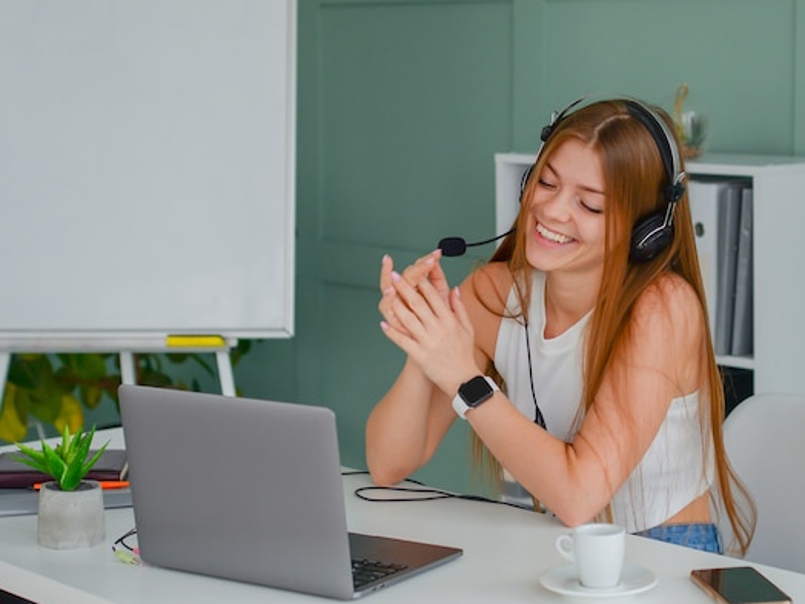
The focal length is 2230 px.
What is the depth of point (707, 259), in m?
3.774
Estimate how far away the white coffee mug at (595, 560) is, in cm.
257.5
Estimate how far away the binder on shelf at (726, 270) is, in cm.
377.8
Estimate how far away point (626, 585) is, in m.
2.602
